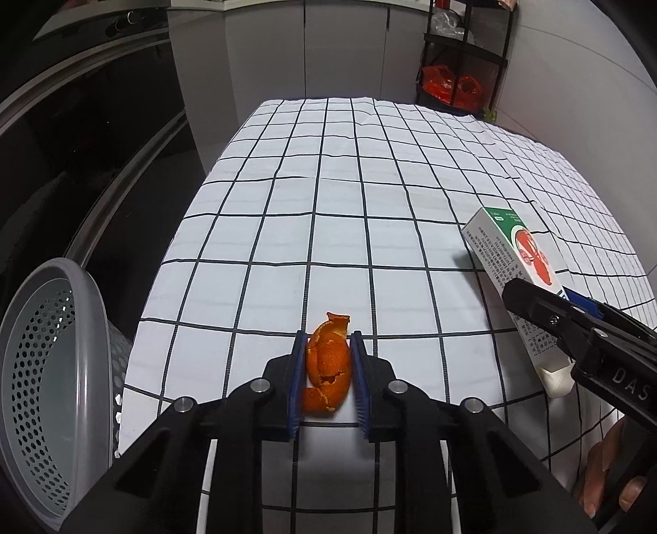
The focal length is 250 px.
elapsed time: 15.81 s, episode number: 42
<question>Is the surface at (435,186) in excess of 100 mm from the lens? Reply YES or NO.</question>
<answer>YES</answer>
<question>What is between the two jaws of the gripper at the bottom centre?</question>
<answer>A piece of orange peel</answer>
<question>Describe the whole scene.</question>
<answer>A table covered with a white cloth with a black grid pattern fills the middle of the view, with a piece of orange peel between the jaws of a black gripper. A second black gripper on the right is by a white and green carton with a red picture on it. A grey perforated container stands on the left, and grey cabinets and a black shelf rack holding bags are in the background.</answer>
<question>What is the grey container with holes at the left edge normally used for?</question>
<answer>Holding waste or other items</answer>
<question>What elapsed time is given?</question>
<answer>The elapsed time is 15.81 s.</answer>
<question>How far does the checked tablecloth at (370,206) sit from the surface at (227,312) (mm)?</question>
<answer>131</answer>
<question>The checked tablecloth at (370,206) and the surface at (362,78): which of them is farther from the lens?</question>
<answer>surface at (362,78)</answer>
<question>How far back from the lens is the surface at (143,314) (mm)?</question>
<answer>134</answer>
